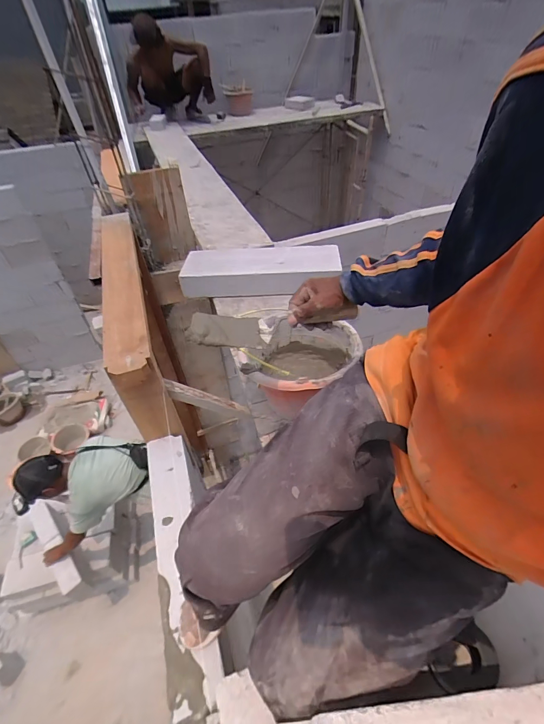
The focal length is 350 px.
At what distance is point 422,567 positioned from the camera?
0.414 meters

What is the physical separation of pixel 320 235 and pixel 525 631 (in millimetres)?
1813

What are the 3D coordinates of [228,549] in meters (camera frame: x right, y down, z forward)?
(-0.040, 0.175, 0.330)

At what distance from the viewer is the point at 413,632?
0.403m

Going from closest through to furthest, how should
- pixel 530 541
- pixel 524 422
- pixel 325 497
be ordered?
pixel 524 422 → pixel 530 541 → pixel 325 497

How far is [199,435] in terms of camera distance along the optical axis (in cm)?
265.1

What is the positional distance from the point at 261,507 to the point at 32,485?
1716 mm

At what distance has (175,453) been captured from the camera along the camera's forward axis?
39.74 inches

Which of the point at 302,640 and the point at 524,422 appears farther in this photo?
the point at 302,640

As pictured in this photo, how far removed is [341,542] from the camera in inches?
19.45

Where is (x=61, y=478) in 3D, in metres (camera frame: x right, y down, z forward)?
(-1.030, 0.571, 1.727)

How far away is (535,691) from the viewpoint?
0.329m

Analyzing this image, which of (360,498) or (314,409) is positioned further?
(314,409)

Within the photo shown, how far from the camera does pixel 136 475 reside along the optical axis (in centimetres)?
177.3

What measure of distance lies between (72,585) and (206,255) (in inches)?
79.41

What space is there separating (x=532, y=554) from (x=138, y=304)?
100.7 cm

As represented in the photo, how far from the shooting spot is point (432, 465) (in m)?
0.368

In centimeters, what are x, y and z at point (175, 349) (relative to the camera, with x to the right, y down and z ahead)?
(-56.1, -7.4, 205.9)

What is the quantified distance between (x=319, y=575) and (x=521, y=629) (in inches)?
12.66

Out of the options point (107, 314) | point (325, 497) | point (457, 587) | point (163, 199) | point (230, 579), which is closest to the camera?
point (230, 579)

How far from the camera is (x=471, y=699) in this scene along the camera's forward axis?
325 millimetres

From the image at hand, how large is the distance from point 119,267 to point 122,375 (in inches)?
20.27

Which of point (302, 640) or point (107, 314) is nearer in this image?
point (302, 640)
